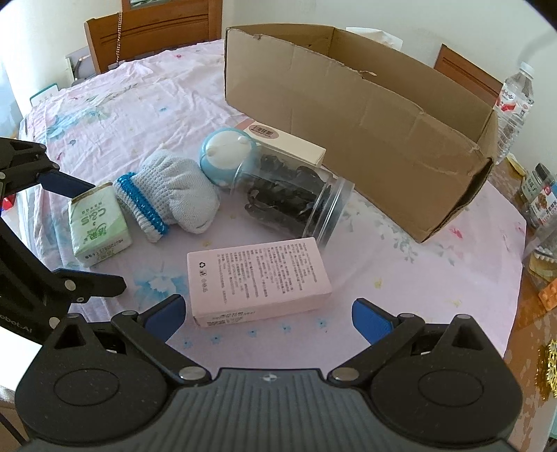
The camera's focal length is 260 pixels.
> Which is farther out, the spot at (194,265) or the spot at (219,189)? Reply in plain English.
I think the spot at (219,189).
> Is it the case that the spot at (355,248) lies farther from the camera than the spot at (136,155)?
no
> From this vantage point, how far off is the spot at (458,276)? Reply in plain English.
Its depth is about 0.19 meters.
> The spot at (369,230): less than 0.14 meters from camera?
no
> distance the spot at (458,276) and the spot at (369,230)
Reply in plain English.
Roughly 0.10 meters in a straight line.
> How far is the spot at (194,265) away from the spot at (267,82)? Reply in plain English.
Around 0.20 meters, point to point.
> What's the depth of the spot at (267,82) in this frame? Reply in plain English.
0.23 meters.
> need distance the spot at (355,248) to the spot at (136,155)
Reply in plain English.
I'd say 0.23 meters.
